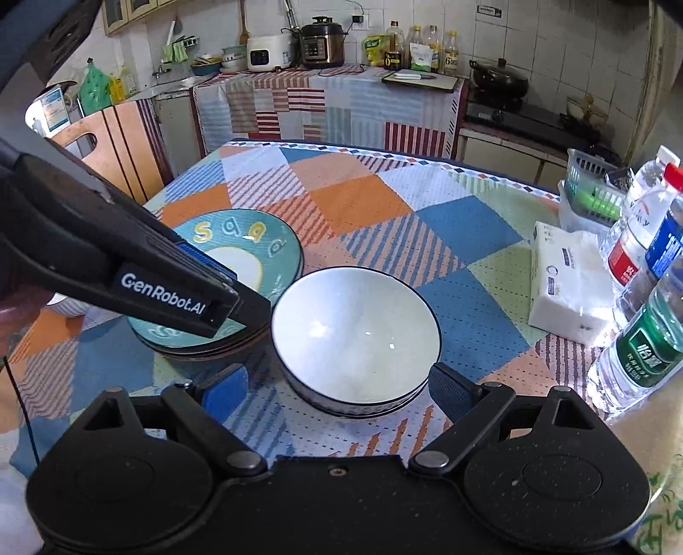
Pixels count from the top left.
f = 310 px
Q: If I'm looking through this camera, how far away is the colourful patchwork cloth @ 384,205?
(1) 452 millimeters (2) 305 millimeters (3) 205 millimeters
A: (1)
Q: If I'm looking through this camera, how far away is the spot at 401,319?
(1) 244 millimeters (2) 135 millimeters (3) 439 millimeters (4) 75 millimeters
A: (1)
Q: If I'm looking through this camera, how far away is the spot at 132,183?
(1) 630 millimeters (2) 303 millimeters (3) 146 millimeters
A: (1)
Q: If I'm looking through this camera, how far away is the spot at 428,251?
(1) 235 millimeters (2) 384 millimeters
A: (2)
Q: If I'm looking through this camera, how far away is the spot at 526,358?
(1) 135 millimeters (2) 276 millimeters
A: (2)
